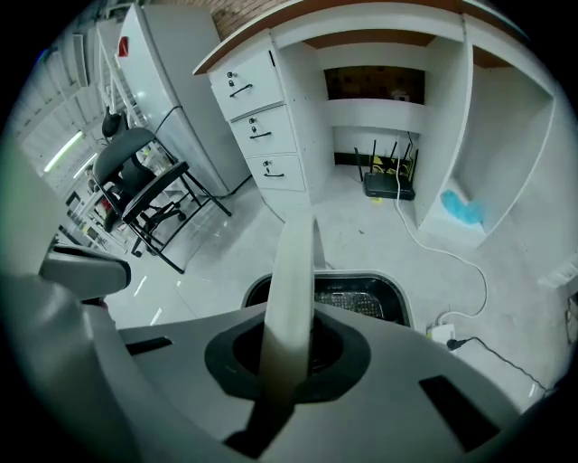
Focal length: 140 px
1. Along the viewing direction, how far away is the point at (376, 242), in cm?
~47.7 centimetres
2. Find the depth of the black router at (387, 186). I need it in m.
~0.596 metres
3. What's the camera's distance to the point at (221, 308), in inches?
~17.9 inches
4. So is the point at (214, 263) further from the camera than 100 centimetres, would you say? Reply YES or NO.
NO
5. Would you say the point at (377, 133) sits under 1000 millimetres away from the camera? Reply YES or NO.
YES
